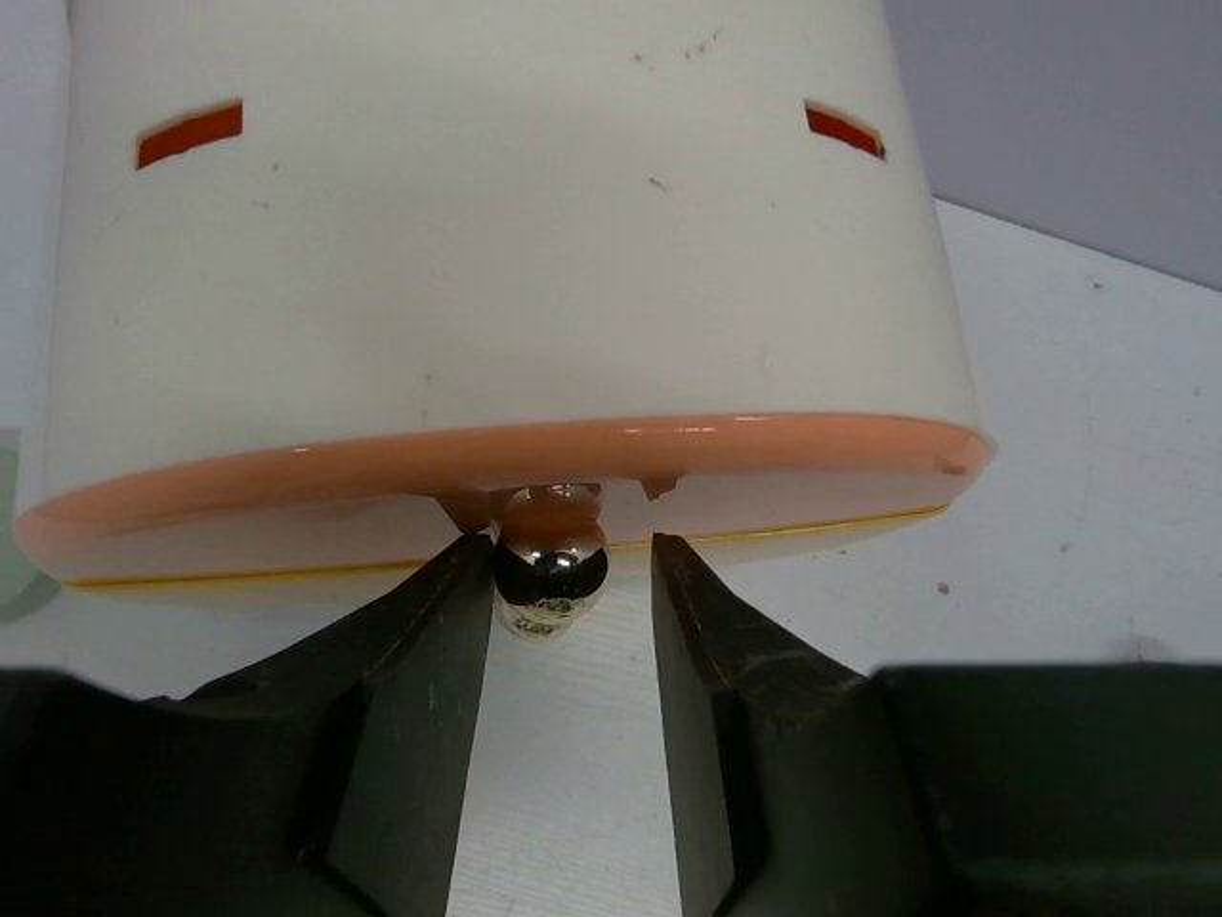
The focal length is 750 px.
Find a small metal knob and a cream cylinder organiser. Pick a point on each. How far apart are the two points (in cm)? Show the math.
Small metal knob: at (548, 570), depth ≈ 14.2 cm
Cream cylinder organiser: at (499, 230), depth ≈ 11.7 cm
Offset in the image plane ≈ 5.7 cm
Depth offset = 14.2 - 11.7 = 2.5 cm
Total distance = sqrt(offset in the image plane^2 + depth offset^2) = sqrt(5.7^2 + 2.5^2) = 6.2 cm
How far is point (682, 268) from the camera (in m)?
0.119
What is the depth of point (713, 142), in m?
0.126
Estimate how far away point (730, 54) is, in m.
0.131
